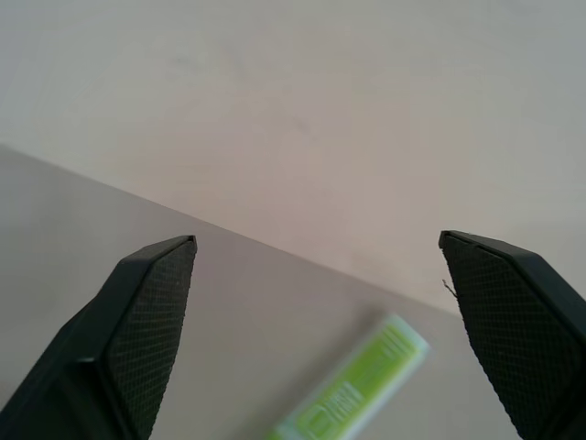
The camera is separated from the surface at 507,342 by 7.2 centimetres.
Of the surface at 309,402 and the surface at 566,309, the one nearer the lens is the surface at 566,309.
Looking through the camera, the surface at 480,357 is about 8.2 centimetres away.
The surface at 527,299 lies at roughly 6.7 centimetres from the camera.
